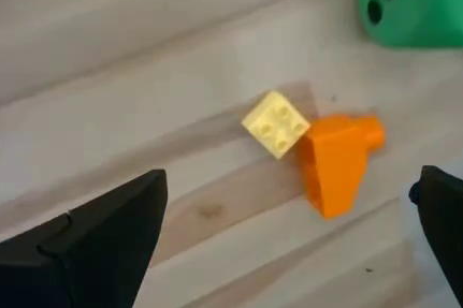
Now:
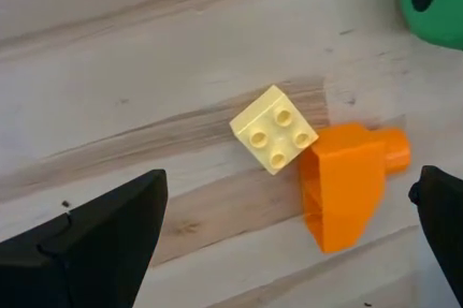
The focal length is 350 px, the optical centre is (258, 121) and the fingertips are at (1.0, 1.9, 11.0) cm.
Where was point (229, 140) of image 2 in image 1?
[242, 136]
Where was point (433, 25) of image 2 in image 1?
[384, 34]
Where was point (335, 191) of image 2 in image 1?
[328, 167]
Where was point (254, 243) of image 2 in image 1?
[269, 220]
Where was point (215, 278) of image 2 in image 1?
[240, 253]
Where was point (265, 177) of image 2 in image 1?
[273, 165]
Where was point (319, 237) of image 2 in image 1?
[320, 209]
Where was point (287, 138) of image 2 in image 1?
[287, 128]
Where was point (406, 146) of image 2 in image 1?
[380, 129]
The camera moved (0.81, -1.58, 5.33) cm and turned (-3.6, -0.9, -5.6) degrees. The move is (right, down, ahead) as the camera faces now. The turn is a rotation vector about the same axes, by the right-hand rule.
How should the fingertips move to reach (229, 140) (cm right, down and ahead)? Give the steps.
Match in image 1: (242, 136)
Lens distortion: small
With the camera's turn undone = (242, 136) rotated by (3.6, 0.9, 5.6) degrees = (247, 113)
Parallax in y = 113 - 140 = -27 px
Pixels from centre = 113 - 121 = -8 px
Depth = (focal length × move down - pixels from centre × move ahead) / parallax = (350 × (-1.58) - (-8) × 5.33) / (-27) = (-553 - (-42.64)) / (-27) = -510.36 / (-27) = 18.9 cm
Right of the camera = (x - centre x) × depth / focal length = (229 - 258) × 18.9 / 350 = -1.6 cm
Down from the camera = (y - centre y) × depth / focal length = (140 - 121) × 18.9 / 350 = 1.0 cm
From the fingertips = (right, down, depth) - fingertips = (-1.6, 1.0, 18.9) - (1.0, 1.9, 11.0) = (-2.6, -0.9, 7.9) cm
If I closed now, would that point be between the fingertips? no
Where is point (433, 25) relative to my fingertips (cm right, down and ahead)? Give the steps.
Match in image 1: (384, 34)
Lens distortion: small
With the camera's turn undone = (384, 34) rotated by (3.6, 0.9, 5.6) degrees = (402, 23)
Parallax in x = 402 - 433 = -31 px
Pixels from centre = 402 - 258 = 144 px
Depth = (focal length × move right - pixels from centre × move ahead) / parallax = (350 × 0.81 - 144 × 5.33) / (-31) = (283.5 - 767.52) / (-31) = -484.02 / (-31) = 15.6 cm
Right of the camera = (x - centre x) × depth / focal length = (433 - 258) × 15.6 / 350 = 7.8 cm
Down from the camera = (y - centre y) × depth / focal length = (25 - 121) × 15.6 / 350 = -4.3 cm
From the fingertips = (right, down, depth) - fingertips = (7.8, -4.3, 15.6) - (1.0, 1.9, 11.0) = (6.8, -6.2, 4.6) cm
If I closed now, would that point be between the fingertips? no
